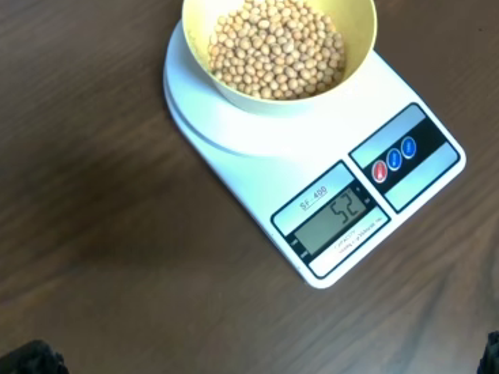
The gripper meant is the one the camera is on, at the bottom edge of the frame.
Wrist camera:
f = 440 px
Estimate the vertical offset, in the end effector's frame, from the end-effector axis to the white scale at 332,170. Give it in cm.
3.8 down

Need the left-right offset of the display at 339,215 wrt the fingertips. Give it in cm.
4.5 to the right

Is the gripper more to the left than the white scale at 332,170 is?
yes

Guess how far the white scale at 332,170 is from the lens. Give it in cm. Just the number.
30.9

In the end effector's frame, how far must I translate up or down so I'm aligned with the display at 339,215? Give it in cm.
6.5 down

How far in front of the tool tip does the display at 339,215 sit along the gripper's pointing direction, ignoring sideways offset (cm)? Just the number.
20.3

